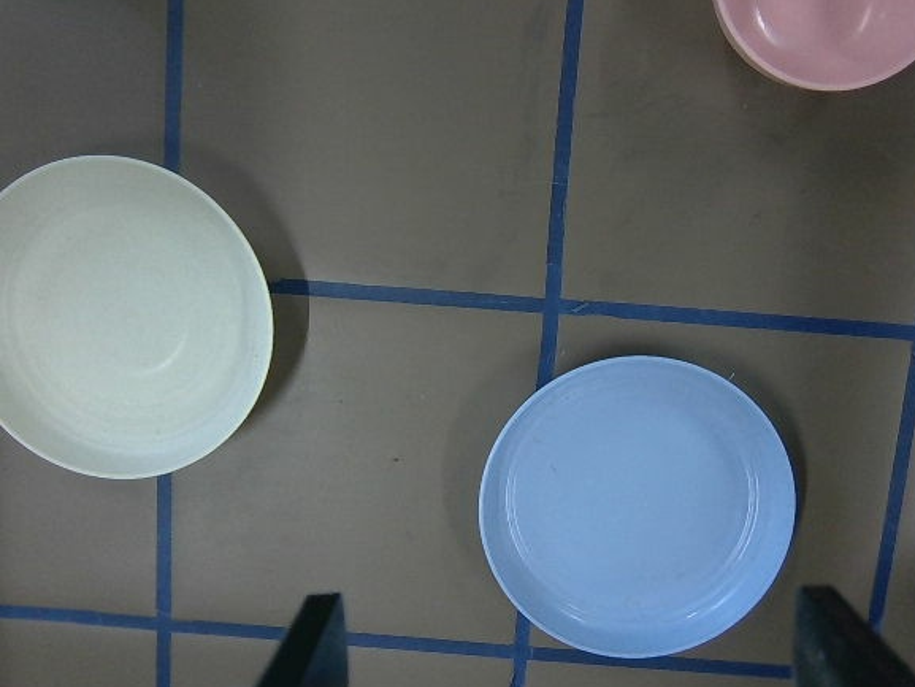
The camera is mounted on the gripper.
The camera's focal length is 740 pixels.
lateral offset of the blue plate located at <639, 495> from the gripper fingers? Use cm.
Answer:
7.2 centimetres right, more or less.
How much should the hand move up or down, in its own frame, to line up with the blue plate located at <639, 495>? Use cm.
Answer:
You'd move 8.0 centimetres down.
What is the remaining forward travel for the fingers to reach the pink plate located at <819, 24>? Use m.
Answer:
0.305 metres.
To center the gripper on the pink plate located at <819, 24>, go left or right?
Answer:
Right, no doubt.
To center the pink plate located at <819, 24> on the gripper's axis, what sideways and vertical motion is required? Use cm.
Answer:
Move 17.1 centimetres right and 21.4 centimetres up.
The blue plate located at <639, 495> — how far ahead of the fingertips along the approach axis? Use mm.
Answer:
Around 318 millimetres forward.
